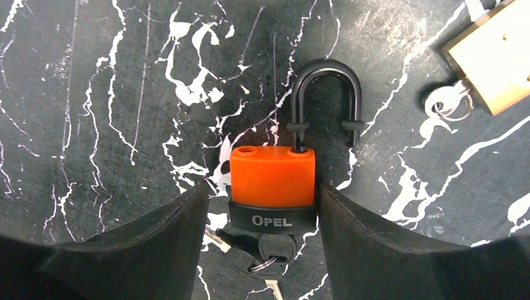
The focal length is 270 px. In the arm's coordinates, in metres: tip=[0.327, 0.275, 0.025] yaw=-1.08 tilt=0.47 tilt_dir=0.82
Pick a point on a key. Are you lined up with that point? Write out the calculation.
Key: at (265, 245)
Where the gripper would land: (251, 184)
Offset right in the picture ~ 0.008 m
Offset up in the picture ~ -0.038 m
Picture right, in the arm's axes = (cos(yaw), sin(yaw)) = (cos(-1.08), sin(-1.08)) = (0.471, -0.882)
Picture up, in the arm's axes = (-sin(yaw), cos(yaw)) = (0.882, 0.471)
Move = offset right * picture right + offset up * picture up = 0.008 * (0.471, -0.882) + (-0.038) * (0.882, 0.471) = (-0.030, -0.025) m
New position = tip + move = (0.327, 0.275) + (-0.030, -0.025) = (0.297, 0.250) m
Length of the move = sqrt((-0.030)**2 + (-0.025)**2) = 0.039 m
Lined up (within 0.02 m)? 0.039 >= 0.02, so no
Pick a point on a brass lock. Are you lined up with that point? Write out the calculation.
Brass lock: at (494, 62)
Where the gripper would land: (251, 184)
Offset right in the picture ~ 0.098 m
Offset up in the picture ~ 0.067 m
Picture right, in the arm's axes = (cos(yaw), sin(yaw)) = (cos(-1.08), sin(-1.08)) = (0.471, -0.882)
Picture up, in the arm's axes = (-sin(yaw), cos(yaw)) = (0.882, 0.471)
Move = offset right * picture right + offset up * picture up = 0.098 * (0.471, -0.882) + 0.067 * (0.882, 0.471) = (0.105, -0.055) m
New position = tip + move = (0.327, 0.275) + (0.105, -0.055) = (0.432, 0.220) m
Length of the move = sqrt(0.105**2 + (-0.055)**2) = 0.119 m
Lined up (within 0.02 m)? 0.119 >= 0.02, so no
